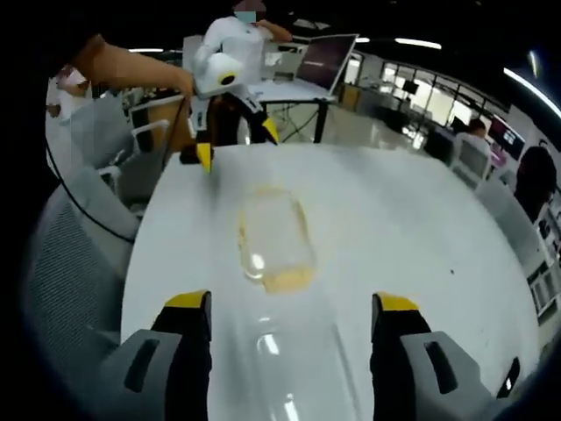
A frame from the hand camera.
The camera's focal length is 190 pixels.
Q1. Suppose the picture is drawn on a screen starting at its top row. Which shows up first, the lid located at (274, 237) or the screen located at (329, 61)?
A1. the screen

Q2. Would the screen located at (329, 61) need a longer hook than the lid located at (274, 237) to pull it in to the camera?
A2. yes

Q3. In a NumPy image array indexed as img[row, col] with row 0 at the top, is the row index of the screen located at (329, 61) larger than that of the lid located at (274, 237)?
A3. no

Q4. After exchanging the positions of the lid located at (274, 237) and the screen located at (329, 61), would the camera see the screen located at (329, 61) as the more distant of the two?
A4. no

